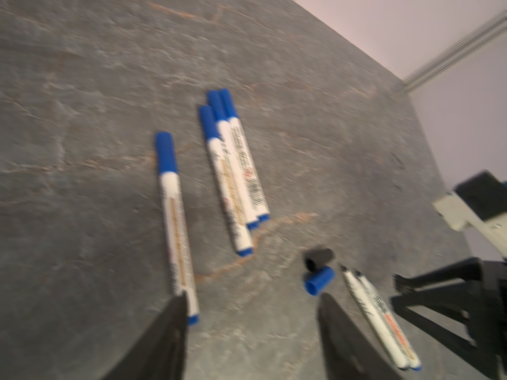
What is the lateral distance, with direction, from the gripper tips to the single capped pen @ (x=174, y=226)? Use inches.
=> 2.0 inches to the left.
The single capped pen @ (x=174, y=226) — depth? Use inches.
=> Roughly 6.1 inches.
